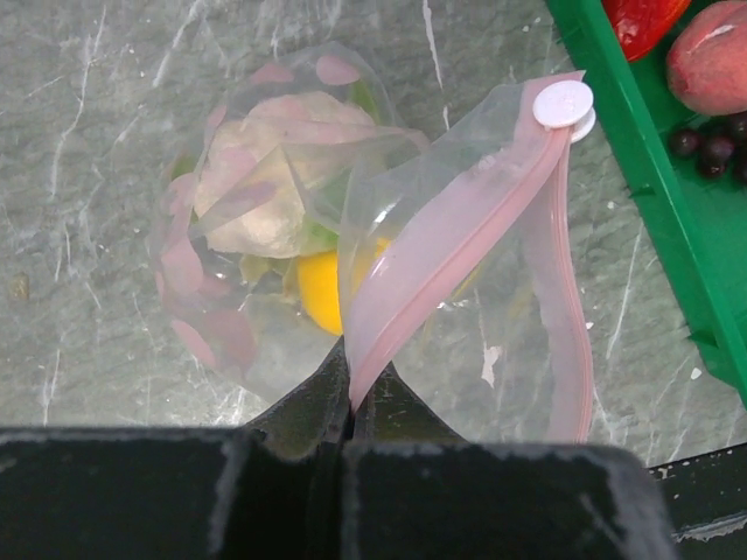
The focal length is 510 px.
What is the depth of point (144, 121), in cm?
33.8
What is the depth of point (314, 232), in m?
0.283
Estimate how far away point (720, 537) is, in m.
0.432
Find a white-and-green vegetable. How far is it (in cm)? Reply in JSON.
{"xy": [265, 197], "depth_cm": 28.0}
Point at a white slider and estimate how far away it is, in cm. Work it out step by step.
Position in the image: (565, 102)
Edges: (541, 93), (594, 121)
Size in pixels = √((594 - 541)² + (121 - 93)²) = 60 px
Physical size ≈ 1.6 cm
Distance from the camera = focal length × physical size / size in pixels = 510 × 1.6 / 60 = 13.6 cm
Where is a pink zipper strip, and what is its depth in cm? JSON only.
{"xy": [440, 250], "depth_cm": 10.5}
